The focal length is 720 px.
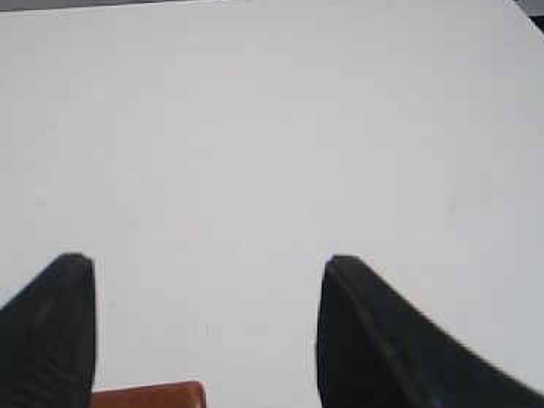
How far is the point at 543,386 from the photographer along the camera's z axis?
1.108 feet

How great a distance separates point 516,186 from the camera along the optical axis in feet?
1.483

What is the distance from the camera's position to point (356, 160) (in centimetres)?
47.4

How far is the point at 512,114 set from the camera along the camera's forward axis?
517mm

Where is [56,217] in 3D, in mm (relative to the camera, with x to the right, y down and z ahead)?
(-130, 8, 429)

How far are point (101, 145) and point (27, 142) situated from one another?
55mm

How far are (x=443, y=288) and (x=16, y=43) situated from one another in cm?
44.1

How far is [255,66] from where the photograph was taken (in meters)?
0.582

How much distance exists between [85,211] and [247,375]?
156mm

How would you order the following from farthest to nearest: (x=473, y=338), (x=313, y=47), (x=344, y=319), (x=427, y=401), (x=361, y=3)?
(x=361, y=3)
(x=313, y=47)
(x=473, y=338)
(x=344, y=319)
(x=427, y=401)

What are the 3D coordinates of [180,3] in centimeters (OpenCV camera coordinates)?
(-8.9, -19.7, 69.3)

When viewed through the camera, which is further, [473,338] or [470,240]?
[470,240]

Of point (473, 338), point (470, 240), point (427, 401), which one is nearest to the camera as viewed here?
point (427, 401)

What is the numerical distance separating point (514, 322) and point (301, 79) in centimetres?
26.4

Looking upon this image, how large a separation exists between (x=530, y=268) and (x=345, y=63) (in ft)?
0.812

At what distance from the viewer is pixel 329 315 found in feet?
0.370

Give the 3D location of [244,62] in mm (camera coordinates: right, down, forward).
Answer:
(-22, -117, 589)

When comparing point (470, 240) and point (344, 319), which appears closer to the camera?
point (344, 319)

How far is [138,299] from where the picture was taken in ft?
1.234

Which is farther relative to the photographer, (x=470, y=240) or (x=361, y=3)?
(x=361, y=3)

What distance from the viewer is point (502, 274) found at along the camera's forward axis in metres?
0.392

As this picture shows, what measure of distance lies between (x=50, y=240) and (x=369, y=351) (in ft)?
1.140

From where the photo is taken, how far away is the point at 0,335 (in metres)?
0.086
